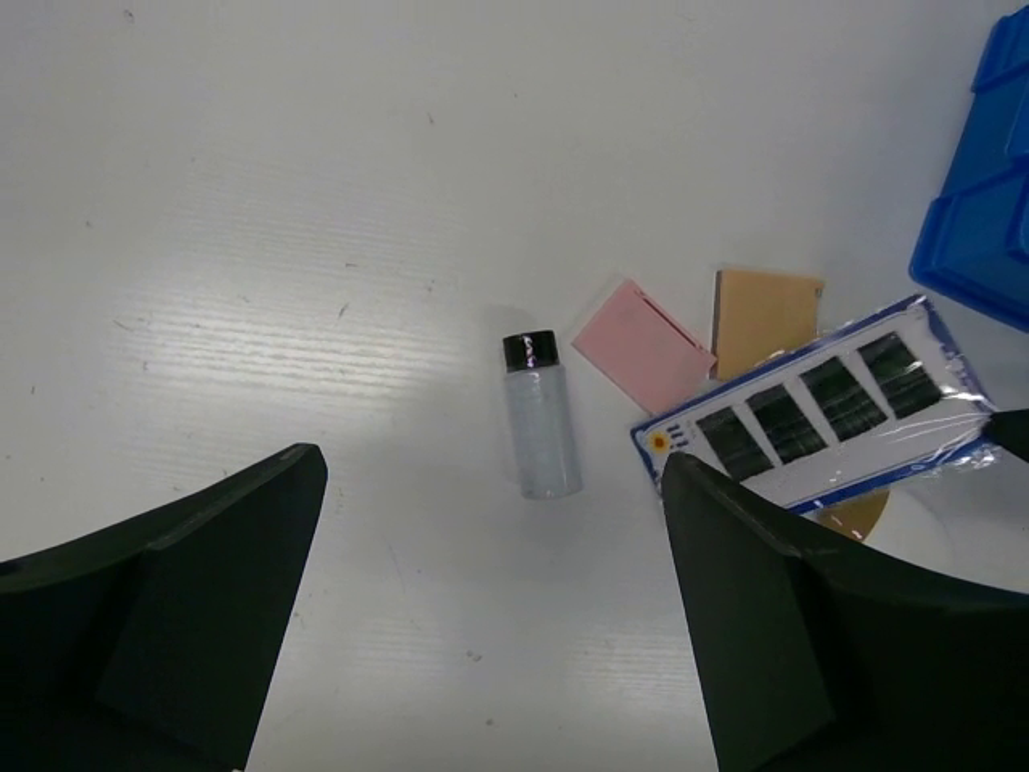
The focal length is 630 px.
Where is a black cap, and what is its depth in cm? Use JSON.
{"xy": [531, 349], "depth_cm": 33.8}
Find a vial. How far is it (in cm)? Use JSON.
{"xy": [534, 385], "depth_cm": 33.8}
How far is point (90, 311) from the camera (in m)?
0.332
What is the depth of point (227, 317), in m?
0.342
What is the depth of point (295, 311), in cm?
34.8
